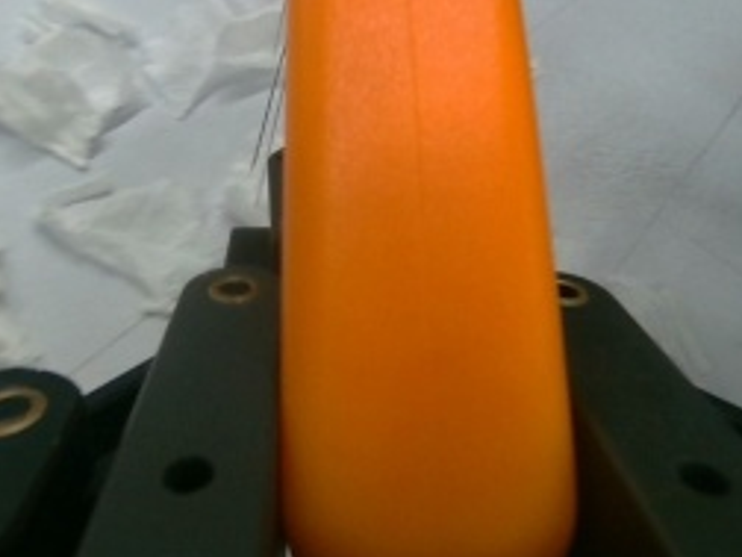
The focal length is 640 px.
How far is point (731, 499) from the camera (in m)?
0.05
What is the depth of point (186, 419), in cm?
6.3
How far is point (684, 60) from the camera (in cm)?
30.2
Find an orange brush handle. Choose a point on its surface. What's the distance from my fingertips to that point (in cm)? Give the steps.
Where the fingertips would meet: at (346, 229), depth ≈ 10.8 cm
Orange brush handle: at (428, 455), depth ≈ 6.0 cm
Forward = object depth - fingertip depth = 6.0 - 10.8 = -4.8 cm
Right of the fingertips ≈ 0.6 cm
Down from the fingertips ≈ 2.3 cm
Distance = sqrt(forward^2 + right^2 + down^2) = sqrt((-4.8)^2 + 0.6^2 + 2.3^2) = 5.4 cm
